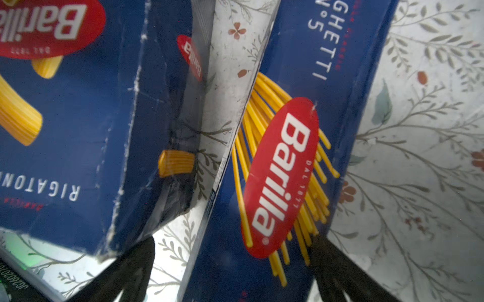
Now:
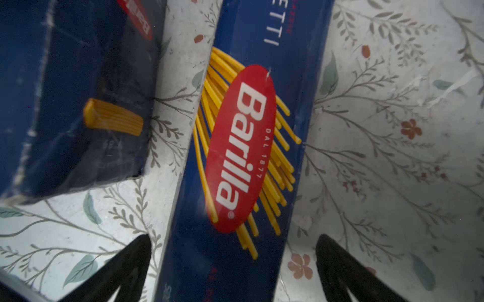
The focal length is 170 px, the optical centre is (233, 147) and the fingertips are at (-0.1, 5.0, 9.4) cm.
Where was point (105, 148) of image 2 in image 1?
[169, 191]
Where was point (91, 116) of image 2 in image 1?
[163, 166]
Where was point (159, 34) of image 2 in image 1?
[205, 72]
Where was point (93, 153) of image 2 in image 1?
[161, 199]
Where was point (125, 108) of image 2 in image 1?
[184, 151]
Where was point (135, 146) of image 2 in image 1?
[186, 181]
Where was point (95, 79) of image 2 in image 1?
[166, 131]
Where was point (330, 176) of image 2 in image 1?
[390, 212]
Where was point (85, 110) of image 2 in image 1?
[159, 162]
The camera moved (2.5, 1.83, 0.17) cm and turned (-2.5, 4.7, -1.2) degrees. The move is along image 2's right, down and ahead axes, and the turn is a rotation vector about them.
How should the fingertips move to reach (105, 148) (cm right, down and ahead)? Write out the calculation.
Same point in image 1: (169, 191)
Lens distortion: small
Without the rotation = (169, 191) rotated by (2.5, -4.7, 1.2) degrees = (152, 183)
Shift in x = 152 - 105 = 47 px
Pixels from centre = 152 - 233 = -81 px
Depth = (focal length * move right - pixels from centre * move ahead) / shift = (170 * 2.5 - (-81) * 0.17) / 47 = (425 - (-13.77)) / 47 = 438.77 / 47 = 9.3 cm
Right of the camera = (x - centre x) * depth / focal length = (105 - 233) * 9.3 / 170 = -7.0 cm
Down from the camera = (y - centre y) * depth / focal length = (148 - 147) * 9.3 / 170 = 0.1 cm
Offset = (right, down, depth) - fingertips = (-7.0, 0.1, 9.3) - (-0.1, 5.0, 9.4) = (-6.9, -4.9, -0.1) cm
If I closed now, would that point be between the fingertips? no
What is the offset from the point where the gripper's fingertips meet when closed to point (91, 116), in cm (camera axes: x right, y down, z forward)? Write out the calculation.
Same point in image 1: (163, 166)
Lens distortion: small
Without the rotation = (163, 166) rotated by (2.5, -4.7, 1.2) degrees = (146, 157)
Shift in x = 146 - 91 = 55 px
Pixels from centre = 146 - 233 = -87 px
Depth = (focal length * move right - pixels from centre * move ahead) / shift = (170 * 2.5 - (-87) * 0.17) / 55 = (425 - (-14.79)) / 55 = 439.79 / 55 = 8.0 cm
Right of the camera = (x - centre x) * depth / focal length = (91 - 233) * 8.0 / 170 = -6.7 cm
Down from the camera = (y - centre y) * depth / focal length = (116 - 147) * 8.0 / 170 = -1.5 cm
Offset = (right, down, depth) - fingertips = (-6.7, -1.5, 8.0) - (-0.1, 5.0, 9.4) = (-6.6, -6.5, -1.4) cm
If I closed now, would that point be between the fingertips? no
